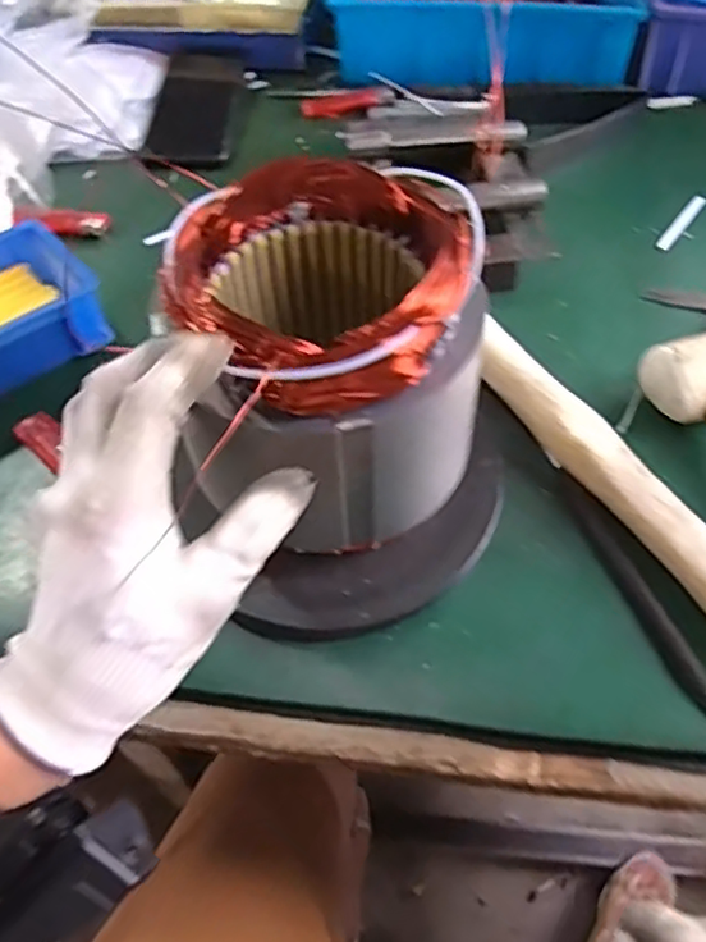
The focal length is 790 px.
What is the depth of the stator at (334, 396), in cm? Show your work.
Edges: (321, 158), (321, 554)
True span: about 20.2 cm
Span in the image = 554 - 158 = 396 px
Depth = focal length * true span / span in the image = 790 * 20.2 / 396 = 40.3 cm
